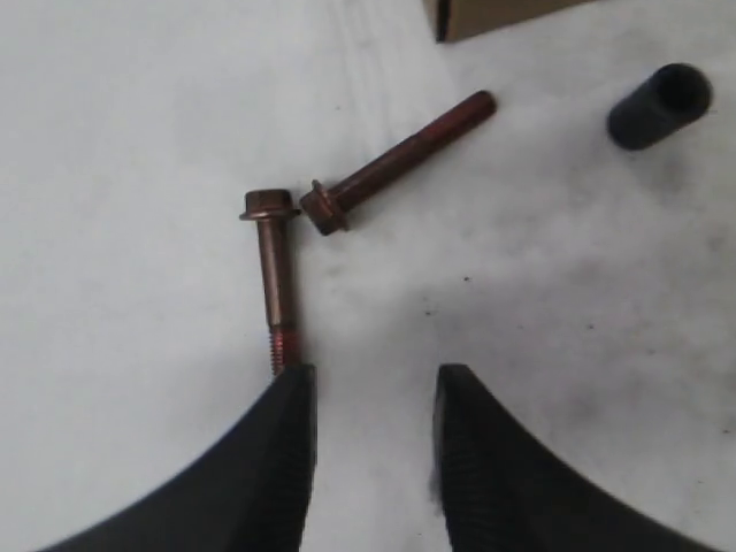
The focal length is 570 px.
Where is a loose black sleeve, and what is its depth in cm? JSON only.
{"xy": [659, 107], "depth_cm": 16.1}
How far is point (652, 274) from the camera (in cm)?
18.8
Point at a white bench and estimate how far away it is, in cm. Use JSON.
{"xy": [139, 138], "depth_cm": 20.4}
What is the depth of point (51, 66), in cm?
20.9
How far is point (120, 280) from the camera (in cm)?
20.1
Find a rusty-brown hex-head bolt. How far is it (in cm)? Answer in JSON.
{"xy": [274, 288], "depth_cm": 18.6}
